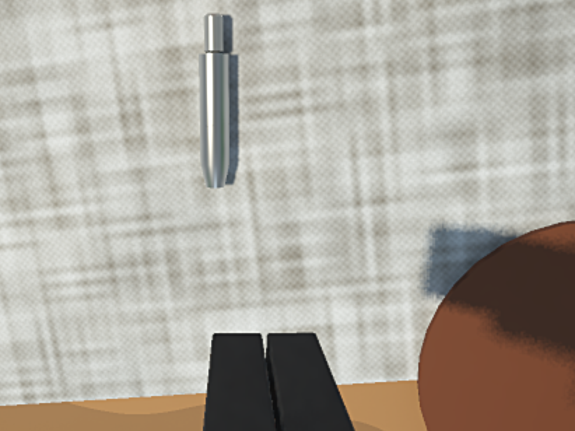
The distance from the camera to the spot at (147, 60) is 8.1 inches.
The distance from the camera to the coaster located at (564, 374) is 8.3 inches.
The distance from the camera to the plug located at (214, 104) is 7.8 inches.
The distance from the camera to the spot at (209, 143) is 7.9 inches.
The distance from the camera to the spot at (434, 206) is 8.2 inches.
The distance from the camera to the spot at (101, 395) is 8.9 inches.
